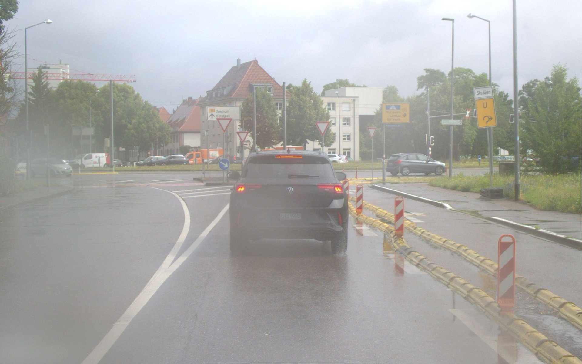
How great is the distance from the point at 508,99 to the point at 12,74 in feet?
82.2

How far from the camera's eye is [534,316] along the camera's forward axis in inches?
370

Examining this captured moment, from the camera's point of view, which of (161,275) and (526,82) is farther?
(526,82)

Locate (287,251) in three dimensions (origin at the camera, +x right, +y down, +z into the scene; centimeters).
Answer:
(-2, 103, 1464)

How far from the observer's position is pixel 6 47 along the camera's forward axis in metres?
48.0

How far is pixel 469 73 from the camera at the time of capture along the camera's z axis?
32613mm

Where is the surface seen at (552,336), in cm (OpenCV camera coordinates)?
(197, 118, 778)

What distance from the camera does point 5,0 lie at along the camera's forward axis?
54.1 meters

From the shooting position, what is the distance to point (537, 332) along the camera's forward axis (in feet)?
29.3

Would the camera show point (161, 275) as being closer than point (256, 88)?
Yes

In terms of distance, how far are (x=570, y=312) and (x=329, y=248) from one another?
5.42 metres

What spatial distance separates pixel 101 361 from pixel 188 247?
359 inches

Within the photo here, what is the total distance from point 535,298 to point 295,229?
5.68m

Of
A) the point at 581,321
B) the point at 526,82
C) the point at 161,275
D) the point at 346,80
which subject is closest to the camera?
the point at 581,321

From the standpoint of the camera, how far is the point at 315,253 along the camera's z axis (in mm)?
14732

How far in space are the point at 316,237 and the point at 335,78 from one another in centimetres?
4179

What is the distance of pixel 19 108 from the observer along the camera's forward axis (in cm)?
4735

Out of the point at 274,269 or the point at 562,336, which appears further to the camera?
the point at 274,269

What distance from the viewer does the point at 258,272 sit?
48.3 feet

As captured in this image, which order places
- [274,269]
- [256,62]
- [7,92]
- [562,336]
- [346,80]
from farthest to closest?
[256,62] > [346,80] > [7,92] > [274,269] > [562,336]

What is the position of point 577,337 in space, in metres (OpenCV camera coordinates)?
(2.43, 1.33, 8.76)

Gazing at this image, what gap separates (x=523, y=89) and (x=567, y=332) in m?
22.5

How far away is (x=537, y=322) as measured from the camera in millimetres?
9227
